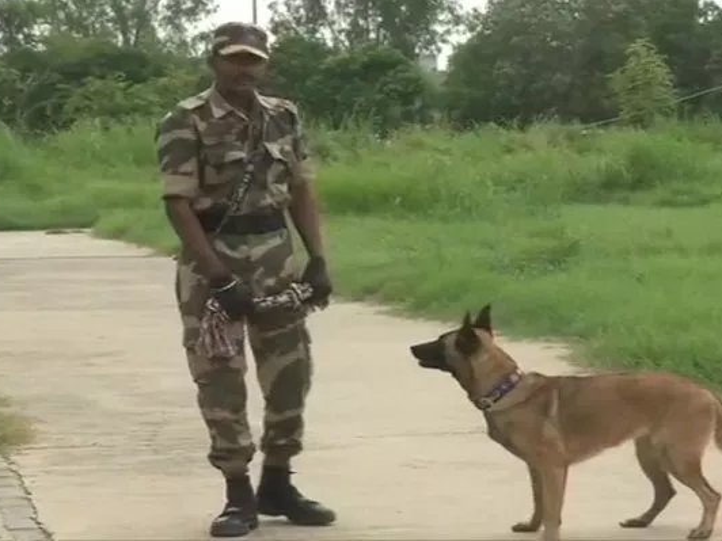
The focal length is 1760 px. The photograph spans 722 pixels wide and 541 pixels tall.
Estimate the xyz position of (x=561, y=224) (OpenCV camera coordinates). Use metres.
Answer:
(2.29, -0.53, 20.05)

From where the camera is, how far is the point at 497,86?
4887 cm

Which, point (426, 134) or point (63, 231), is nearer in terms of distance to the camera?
point (63, 231)

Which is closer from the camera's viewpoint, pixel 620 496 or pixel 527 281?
pixel 620 496

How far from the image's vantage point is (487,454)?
805 cm

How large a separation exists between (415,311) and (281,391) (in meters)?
7.26

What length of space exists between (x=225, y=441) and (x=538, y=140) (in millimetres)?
26908

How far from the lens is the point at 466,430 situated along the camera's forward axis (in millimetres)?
8698

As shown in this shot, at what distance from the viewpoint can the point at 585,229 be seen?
64.4 feet

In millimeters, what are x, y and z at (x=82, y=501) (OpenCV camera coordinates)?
(-1123, 929, 7083)

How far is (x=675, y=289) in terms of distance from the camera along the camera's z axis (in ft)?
43.6

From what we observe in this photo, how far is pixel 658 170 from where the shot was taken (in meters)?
28.1

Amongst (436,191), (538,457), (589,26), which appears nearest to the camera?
(538,457)

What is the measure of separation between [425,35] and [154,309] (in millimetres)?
49275

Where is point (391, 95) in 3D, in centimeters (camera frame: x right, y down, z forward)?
(81, -464, 4652)

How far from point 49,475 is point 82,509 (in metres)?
0.80

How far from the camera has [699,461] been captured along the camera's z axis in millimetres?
6269

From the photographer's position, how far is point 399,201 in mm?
24292

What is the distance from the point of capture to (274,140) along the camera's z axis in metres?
6.30

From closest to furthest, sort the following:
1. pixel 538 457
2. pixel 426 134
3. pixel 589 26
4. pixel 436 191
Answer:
1. pixel 538 457
2. pixel 436 191
3. pixel 426 134
4. pixel 589 26

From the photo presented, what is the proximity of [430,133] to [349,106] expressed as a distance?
11.0 m

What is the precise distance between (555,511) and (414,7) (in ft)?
188

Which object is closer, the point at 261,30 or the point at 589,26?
the point at 261,30
